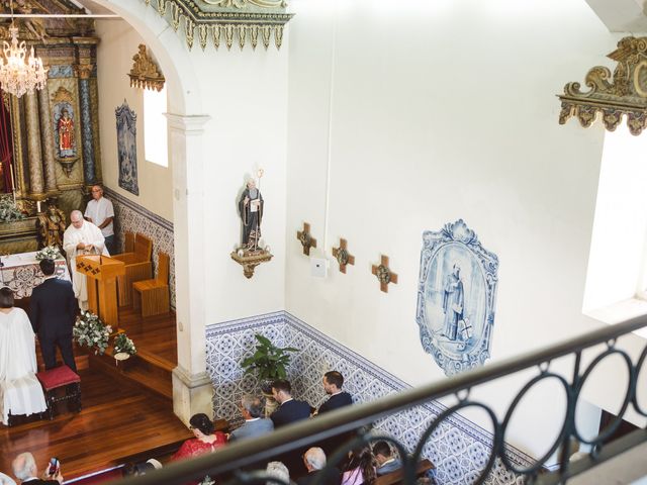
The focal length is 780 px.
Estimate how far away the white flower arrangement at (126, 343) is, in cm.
1010.9
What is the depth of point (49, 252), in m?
11.66
